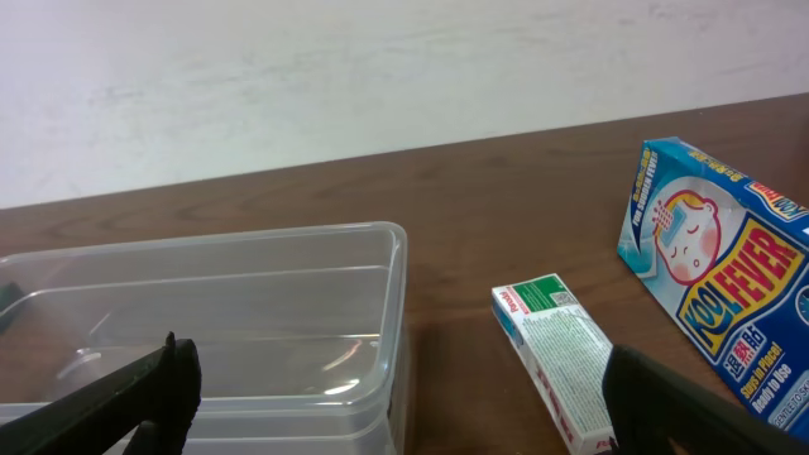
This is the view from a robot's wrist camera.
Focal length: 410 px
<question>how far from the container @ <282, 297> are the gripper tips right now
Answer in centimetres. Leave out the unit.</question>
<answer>22.5</answer>
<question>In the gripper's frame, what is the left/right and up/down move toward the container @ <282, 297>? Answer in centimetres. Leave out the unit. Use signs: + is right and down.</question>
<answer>(-8.8, 10.2)</answer>
